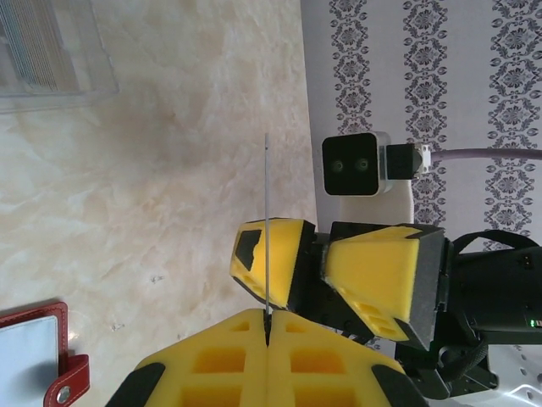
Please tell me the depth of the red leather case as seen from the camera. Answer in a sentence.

The depth is 21.7 cm.

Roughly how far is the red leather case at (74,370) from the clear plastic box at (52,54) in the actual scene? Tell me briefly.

Around 21.1 cm, point to point.

